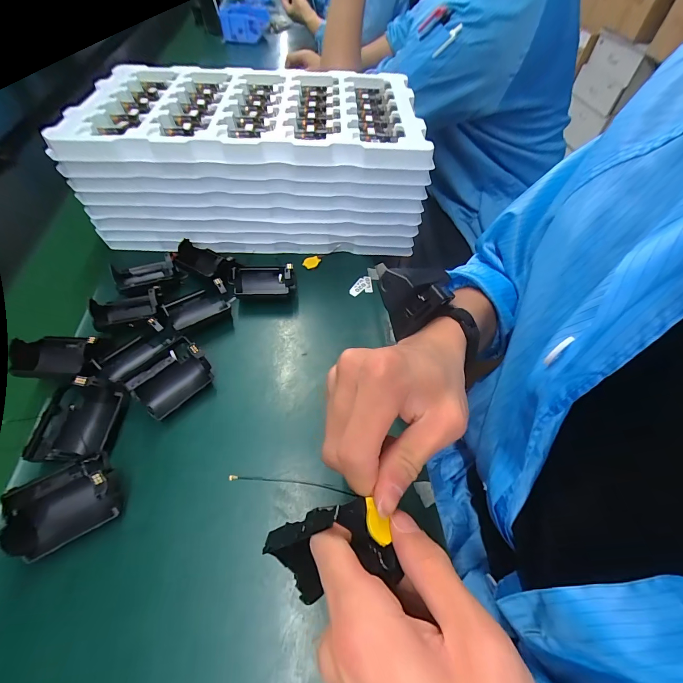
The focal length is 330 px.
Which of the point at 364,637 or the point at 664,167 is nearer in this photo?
the point at 364,637

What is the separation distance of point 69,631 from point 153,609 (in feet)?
0.18

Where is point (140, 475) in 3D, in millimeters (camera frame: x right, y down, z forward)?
(-175, 117, 291)

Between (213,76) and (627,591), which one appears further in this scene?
(213,76)

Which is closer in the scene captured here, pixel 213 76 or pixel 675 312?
pixel 675 312

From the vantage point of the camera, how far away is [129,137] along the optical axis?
0.37 meters

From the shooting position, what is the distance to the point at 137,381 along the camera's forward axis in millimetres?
325

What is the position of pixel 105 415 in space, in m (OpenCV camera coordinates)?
(-0.230, 0.073, 0.326)

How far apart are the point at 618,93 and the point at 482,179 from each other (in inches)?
66.39

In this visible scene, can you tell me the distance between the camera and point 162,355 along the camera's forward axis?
0.34 metres

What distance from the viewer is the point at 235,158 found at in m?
0.37

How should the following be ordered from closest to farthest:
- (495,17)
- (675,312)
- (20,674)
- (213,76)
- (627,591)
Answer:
(675,312) → (627,591) → (20,674) → (495,17) → (213,76)

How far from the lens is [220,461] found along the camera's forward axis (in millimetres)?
304

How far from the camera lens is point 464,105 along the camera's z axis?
21.63 inches

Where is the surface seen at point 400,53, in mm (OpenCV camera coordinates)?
(90, -440, 510)

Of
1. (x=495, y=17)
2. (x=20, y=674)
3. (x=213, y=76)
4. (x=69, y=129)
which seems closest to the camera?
(x=20, y=674)

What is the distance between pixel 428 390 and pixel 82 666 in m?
0.31

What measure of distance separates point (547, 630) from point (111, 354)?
1.430 feet

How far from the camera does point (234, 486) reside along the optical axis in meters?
0.30

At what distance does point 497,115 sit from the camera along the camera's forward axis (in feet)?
1.88

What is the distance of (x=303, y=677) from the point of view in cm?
22.4

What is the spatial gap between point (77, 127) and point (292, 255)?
28.0cm

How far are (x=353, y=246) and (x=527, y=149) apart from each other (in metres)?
0.47
